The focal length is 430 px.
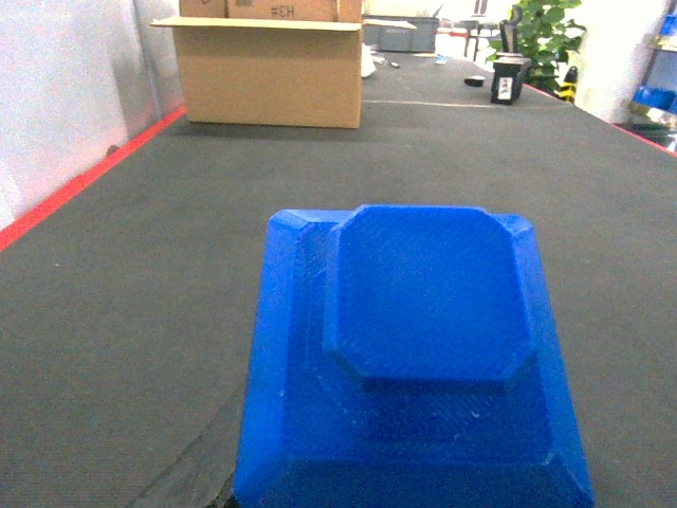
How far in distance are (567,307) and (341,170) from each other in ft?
1.718

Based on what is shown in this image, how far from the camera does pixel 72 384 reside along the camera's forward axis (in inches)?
15.29

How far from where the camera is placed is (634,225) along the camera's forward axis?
2.339ft

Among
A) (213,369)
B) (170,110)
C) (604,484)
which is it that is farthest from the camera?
(170,110)

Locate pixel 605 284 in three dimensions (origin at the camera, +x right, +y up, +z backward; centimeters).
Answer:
(33.6, -2.6, -55.5)

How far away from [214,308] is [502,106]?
1.353m

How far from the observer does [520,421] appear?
62mm

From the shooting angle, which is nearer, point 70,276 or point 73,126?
point 70,276

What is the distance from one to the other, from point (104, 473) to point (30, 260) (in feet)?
1.220

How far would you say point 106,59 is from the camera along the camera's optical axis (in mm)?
924

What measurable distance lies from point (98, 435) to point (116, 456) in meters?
0.029

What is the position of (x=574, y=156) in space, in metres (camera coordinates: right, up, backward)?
(0.546, 0.262, -1.026)

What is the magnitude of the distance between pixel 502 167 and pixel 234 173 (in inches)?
22.56

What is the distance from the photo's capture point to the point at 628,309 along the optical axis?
0.507 metres

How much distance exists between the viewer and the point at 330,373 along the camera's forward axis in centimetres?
6.3

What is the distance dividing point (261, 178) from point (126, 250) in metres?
0.314

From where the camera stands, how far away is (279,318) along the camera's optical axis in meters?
0.066

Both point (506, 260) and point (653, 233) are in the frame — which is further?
point (653, 233)

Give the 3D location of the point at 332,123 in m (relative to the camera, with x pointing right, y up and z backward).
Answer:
(-0.041, 0.378, -1.145)

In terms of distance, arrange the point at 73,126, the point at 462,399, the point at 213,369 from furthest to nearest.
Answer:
1. the point at 73,126
2. the point at 213,369
3. the point at 462,399

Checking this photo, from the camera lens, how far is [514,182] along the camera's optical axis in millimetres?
864

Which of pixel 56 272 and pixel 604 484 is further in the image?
pixel 56 272

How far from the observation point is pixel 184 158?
3.030ft
